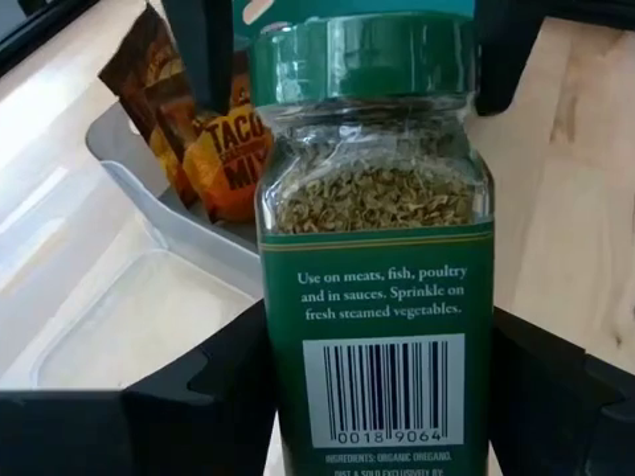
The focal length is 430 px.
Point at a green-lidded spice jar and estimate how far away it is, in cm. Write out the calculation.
Pixel: (376, 185)
Edges: (261, 251), (492, 241)
Size in pixels = sqrt((492 - 261)^2 + (251 - 241)^2) = 231 px
True size ≈ 4.2 cm
Distance from the camera = focal length * true size / size in pixels = 430 * 4.2 / 231 = 7.8 cm
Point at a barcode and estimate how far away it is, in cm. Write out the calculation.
Pixel: (385, 382)
Edges: (307, 393), (462, 389)
Size in pixels = sqrt((462 - 307)^2 + (393 - 389)^2) = 155 px
True size ≈ 2.9 cm
Distance from the camera = focal length * true size / size in pixels = 430 * 2.9 / 155 = 8.0 cm
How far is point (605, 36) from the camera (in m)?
0.45
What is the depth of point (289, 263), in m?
0.08
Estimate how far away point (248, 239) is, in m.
0.32
